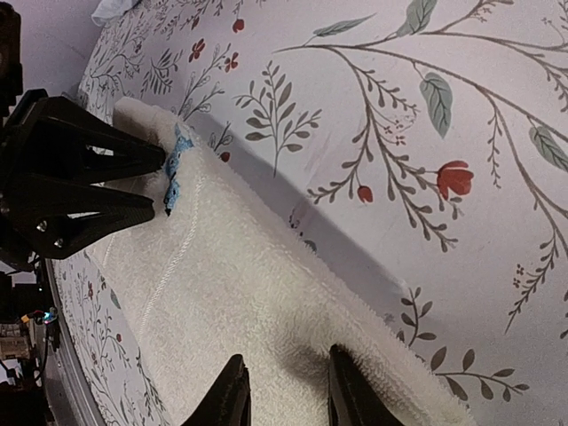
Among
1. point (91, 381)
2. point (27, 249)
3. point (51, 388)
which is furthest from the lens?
point (51, 388)

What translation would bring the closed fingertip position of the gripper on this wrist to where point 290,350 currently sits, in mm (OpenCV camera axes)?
(0, -3, 6)

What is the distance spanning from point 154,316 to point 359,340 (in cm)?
12.0

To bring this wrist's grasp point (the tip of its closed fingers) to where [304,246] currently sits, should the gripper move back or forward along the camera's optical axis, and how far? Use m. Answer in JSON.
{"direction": "forward", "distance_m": 0.017}

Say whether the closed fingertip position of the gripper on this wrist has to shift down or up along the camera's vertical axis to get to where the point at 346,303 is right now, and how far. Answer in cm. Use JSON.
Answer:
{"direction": "up", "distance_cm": 2.2}

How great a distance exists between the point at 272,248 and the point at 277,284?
0.042 feet

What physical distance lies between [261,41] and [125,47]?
24.2 cm

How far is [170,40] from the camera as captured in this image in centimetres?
20.4

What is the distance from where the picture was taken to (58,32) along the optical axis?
15.13 inches

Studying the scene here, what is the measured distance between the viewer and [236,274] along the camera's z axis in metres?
0.118

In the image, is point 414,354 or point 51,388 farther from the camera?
point 51,388

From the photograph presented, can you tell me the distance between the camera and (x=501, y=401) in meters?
0.063

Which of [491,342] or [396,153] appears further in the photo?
[396,153]

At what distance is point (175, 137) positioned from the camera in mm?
152

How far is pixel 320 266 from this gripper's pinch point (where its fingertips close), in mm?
36

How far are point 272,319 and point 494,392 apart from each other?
0.265ft

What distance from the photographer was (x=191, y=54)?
0.179 m

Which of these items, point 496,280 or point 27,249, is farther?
point 27,249

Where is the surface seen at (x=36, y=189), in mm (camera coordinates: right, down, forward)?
(-116, -10, 108)

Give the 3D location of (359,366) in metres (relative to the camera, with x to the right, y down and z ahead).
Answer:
(0.023, 0.048, 0.082)

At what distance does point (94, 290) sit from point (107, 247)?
0.099m

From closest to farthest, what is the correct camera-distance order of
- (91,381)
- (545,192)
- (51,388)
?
(545,192) < (91,381) < (51,388)

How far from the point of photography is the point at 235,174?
0.136 metres

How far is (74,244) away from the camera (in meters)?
0.146

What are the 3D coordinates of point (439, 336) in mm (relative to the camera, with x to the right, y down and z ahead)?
(47, 39, 79)

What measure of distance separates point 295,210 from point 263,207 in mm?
15

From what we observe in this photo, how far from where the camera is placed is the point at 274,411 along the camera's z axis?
0.102 metres
